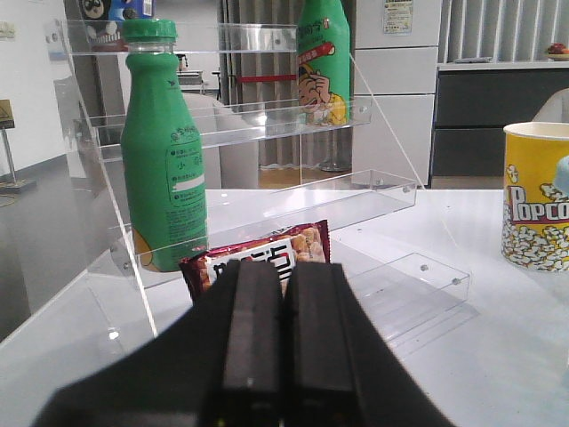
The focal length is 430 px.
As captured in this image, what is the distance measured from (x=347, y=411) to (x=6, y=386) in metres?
0.439

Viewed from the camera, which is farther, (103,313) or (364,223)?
(364,223)

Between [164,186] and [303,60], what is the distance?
0.837 feet

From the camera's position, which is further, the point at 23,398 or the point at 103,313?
the point at 103,313

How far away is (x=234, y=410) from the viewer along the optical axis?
0.070 m

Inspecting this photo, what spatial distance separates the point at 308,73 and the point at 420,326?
12.23 inches

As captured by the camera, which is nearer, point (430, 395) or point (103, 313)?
point (430, 395)

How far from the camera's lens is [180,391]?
6.3 cm

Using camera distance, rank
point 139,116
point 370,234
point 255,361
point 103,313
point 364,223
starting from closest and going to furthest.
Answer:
point 255,361, point 139,116, point 103,313, point 370,234, point 364,223

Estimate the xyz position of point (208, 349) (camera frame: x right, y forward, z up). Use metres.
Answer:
(-0.013, 0.074, -0.026)

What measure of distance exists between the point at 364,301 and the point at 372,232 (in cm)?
21.5

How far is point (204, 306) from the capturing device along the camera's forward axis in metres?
0.089

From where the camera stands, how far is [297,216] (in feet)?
1.426

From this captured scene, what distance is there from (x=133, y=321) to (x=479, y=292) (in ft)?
1.326

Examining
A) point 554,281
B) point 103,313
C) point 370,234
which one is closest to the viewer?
point 103,313

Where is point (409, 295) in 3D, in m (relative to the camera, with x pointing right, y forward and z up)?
(0.148, 0.523, -0.122)

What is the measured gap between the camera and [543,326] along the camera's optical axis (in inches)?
18.01

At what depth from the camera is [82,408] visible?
5.7cm

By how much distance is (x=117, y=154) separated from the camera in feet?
1.288

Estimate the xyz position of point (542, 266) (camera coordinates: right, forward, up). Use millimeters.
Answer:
(329, 562, -93)

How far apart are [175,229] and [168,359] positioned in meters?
0.304

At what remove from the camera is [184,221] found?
14.50 inches

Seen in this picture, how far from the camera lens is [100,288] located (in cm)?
56.1
